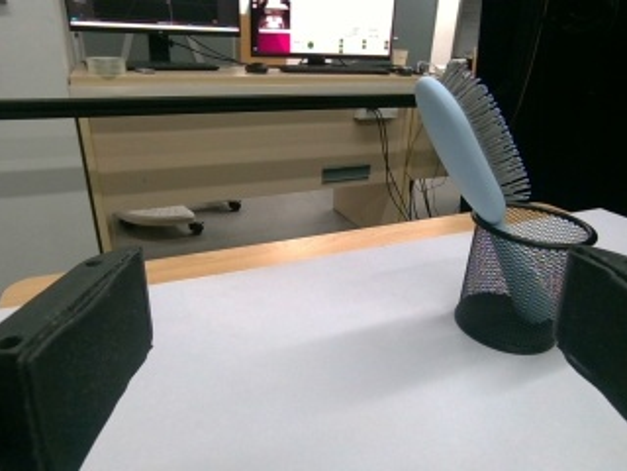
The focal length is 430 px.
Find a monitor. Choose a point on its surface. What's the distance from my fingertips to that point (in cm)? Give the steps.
Where the fingertips would meet: at (342, 263), depth ~ 11.4 cm
Monitor: at (312, 30), depth ~ 171.7 cm
Ahead = object depth - fingertip depth = 171.7 - 11.4 = 160.3 cm
Right of the fingertips ~ 1.4 cm
Down from the fingertips ~ -83.8 cm
Total distance = sqrt(ahead**2 + right**2 + down**2) = sqrt(160.3**2 + 1.4**2 + (-83.8)**2) = 180.9 cm
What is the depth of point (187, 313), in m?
0.373
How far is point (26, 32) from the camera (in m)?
1.092
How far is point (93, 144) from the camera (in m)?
1.280
